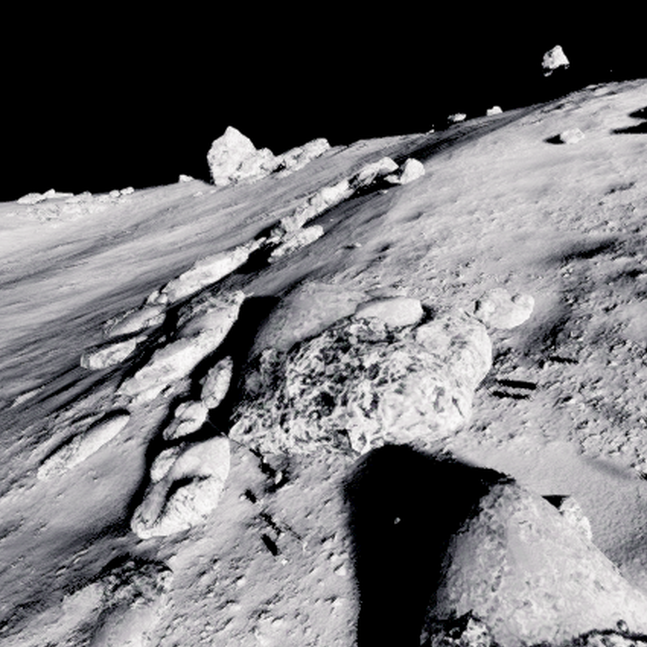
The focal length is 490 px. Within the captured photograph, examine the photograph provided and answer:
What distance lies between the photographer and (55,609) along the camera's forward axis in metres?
3.69

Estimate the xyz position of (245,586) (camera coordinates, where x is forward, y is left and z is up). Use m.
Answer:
(3.37, 0.54, -1.87)

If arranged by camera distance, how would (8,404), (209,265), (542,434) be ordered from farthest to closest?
(209,265) → (8,404) → (542,434)

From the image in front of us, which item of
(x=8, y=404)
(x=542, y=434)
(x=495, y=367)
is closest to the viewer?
(x=542, y=434)

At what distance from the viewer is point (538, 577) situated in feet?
7.70

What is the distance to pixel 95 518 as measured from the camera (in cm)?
467

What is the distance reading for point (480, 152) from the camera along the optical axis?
11523 mm

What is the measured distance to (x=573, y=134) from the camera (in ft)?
34.2

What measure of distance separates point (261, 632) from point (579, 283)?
4.86m

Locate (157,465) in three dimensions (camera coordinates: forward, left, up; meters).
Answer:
(4.53, 1.50, -1.31)

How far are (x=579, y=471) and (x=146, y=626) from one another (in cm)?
322

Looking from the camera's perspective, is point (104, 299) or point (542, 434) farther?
point (104, 299)

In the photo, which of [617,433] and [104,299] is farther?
[104,299]

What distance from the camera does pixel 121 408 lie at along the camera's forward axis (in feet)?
20.4

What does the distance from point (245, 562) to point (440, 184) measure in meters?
8.38

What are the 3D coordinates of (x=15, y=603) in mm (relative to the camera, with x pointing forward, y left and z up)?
(3900, 2401, -2214)

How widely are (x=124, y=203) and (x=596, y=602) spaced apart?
3700 centimetres

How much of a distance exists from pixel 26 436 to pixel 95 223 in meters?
28.4

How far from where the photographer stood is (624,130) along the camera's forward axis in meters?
10.3

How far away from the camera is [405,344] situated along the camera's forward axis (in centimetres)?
387

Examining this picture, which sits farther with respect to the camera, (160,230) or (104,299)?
(160,230)

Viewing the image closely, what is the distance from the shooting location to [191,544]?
3.93 meters

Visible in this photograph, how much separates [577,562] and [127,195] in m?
41.0
